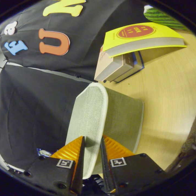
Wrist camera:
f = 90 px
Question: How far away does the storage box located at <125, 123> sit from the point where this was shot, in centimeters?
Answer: About 17.6cm from the camera.

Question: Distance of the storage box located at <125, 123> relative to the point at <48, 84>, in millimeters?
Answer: Close to 959mm.

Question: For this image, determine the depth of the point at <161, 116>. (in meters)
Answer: It's roughly 0.172m from the lens.

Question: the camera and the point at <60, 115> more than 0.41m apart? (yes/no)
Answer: yes

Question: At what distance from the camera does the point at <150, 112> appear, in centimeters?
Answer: Its depth is about 21.1cm.

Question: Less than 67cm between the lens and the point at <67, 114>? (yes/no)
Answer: no

